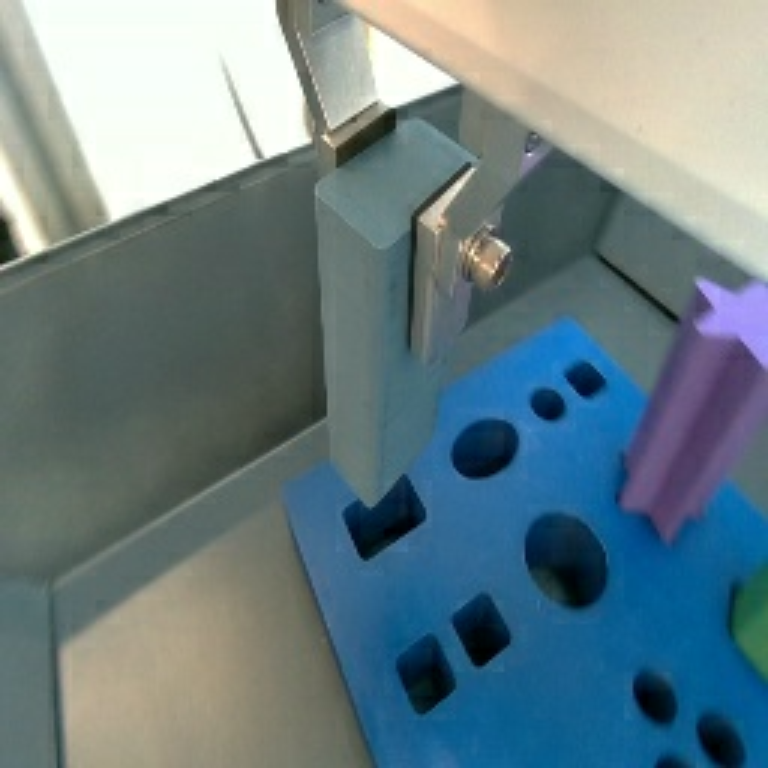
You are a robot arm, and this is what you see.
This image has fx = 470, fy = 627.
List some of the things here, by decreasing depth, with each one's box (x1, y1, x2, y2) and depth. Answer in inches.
blue board with holes: [285, 321, 768, 768]; 9.4 in
purple star-shaped block: [621, 279, 768, 543]; 8.1 in

